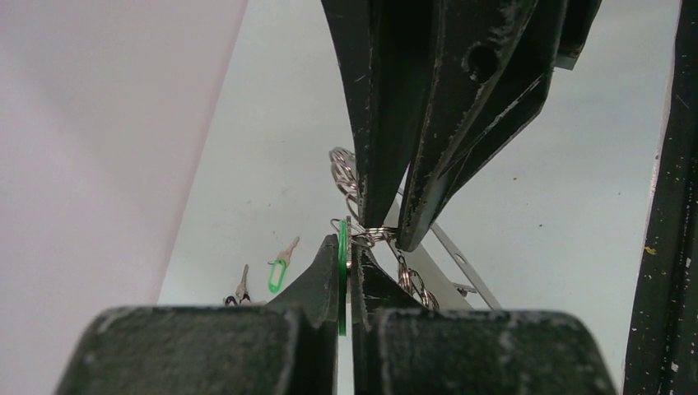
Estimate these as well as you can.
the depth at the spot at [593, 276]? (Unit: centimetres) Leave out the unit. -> 29.6
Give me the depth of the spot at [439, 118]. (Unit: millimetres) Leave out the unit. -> 99
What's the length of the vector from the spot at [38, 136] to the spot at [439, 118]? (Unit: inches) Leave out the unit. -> 25.4
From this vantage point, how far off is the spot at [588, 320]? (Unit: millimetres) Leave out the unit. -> 291
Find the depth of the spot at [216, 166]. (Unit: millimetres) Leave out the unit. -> 666
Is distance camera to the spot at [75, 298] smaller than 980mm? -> Yes
